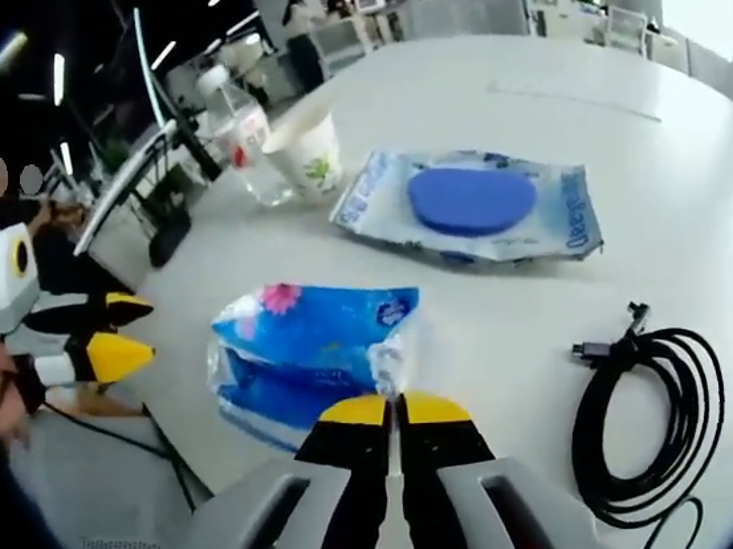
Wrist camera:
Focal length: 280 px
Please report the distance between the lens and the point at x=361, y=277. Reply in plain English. It's roughly 21.3 cm from the lens.
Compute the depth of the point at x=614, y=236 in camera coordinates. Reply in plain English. Its depth is about 15.2 cm.
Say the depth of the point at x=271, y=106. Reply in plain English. Around 340.0 cm.
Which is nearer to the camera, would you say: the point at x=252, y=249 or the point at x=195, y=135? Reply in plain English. The point at x=252, y=249 is the nearer one.
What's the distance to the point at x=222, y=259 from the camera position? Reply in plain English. The depth is 29.6 cm.
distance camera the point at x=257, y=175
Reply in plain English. It's roughly 27.6 cm from the lens.
